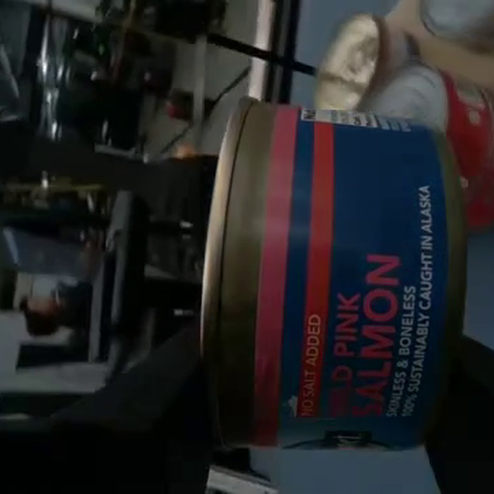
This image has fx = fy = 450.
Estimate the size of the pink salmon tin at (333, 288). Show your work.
Actual size ~ 6.5 cm
Edge pixels: (320, 446), (348, 111)
Apparent size = sqrt((348 - 320)**2 + (446 - 111)**2) = 336 px
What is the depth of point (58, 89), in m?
4.228
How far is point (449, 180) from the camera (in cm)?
8.0
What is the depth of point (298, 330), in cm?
7.4
